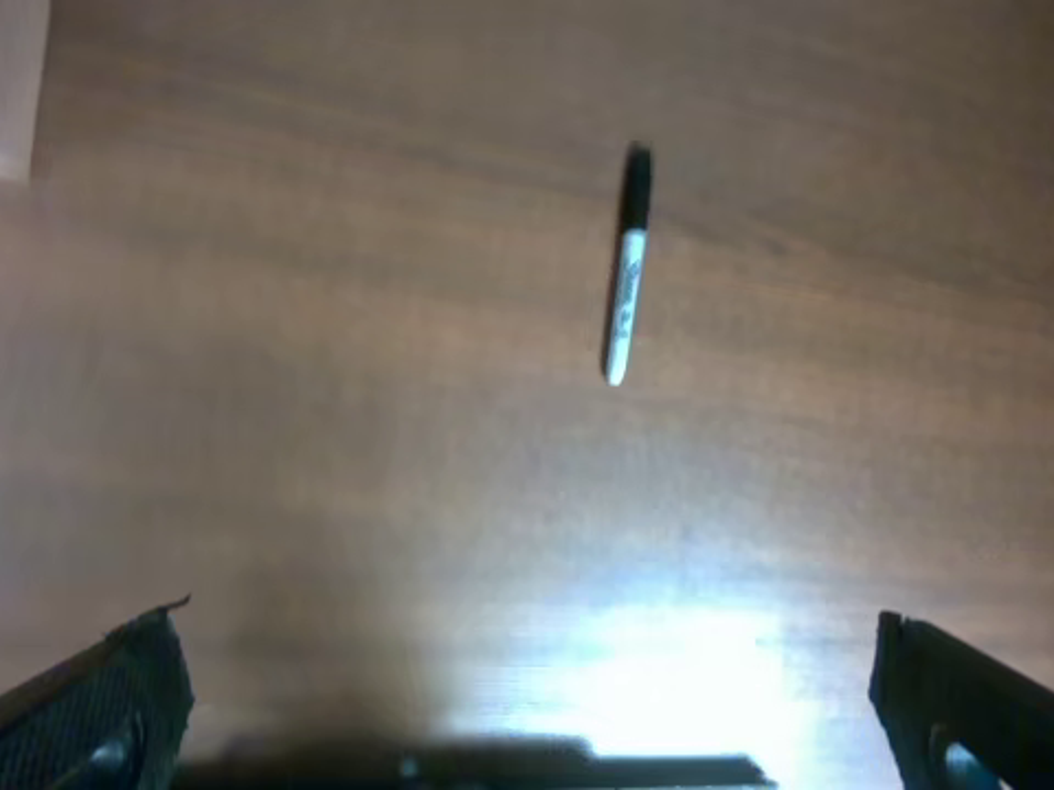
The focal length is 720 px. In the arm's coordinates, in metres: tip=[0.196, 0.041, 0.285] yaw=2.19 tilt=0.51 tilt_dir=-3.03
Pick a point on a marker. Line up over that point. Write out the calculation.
Marker: at (640, 156)
Where the gripper would land: (395, 465)
Error right in the image ≈ 0.140 m
Error up in the image ≈ 0.179 m
Image right, in the arm's axes = (cos(yaw), sin(yaw)) = (cos(2.19), sin(2.19)) = (-0.580, 0.814)
Image up, in the arm's axes = (-sin(yaw), cos(yaw)) = (-0.814, -0.580)
Move = error right * image right + error up * image up = 0.140 * (-0.580, 0.814) + 0.179 * (-0.814, -0.580) = (-0.227, 0.010) m
New position = tip + move = (0.196, 0.041) + (-0.227, 0.010) = (-0.031, 0.051) m
Distance to move = sqrt((-0.227)^2 + 0.010^2) = 0.227 m
Lined up to begin with (within 0.02 m)? 0.227 >= 0.02, so no
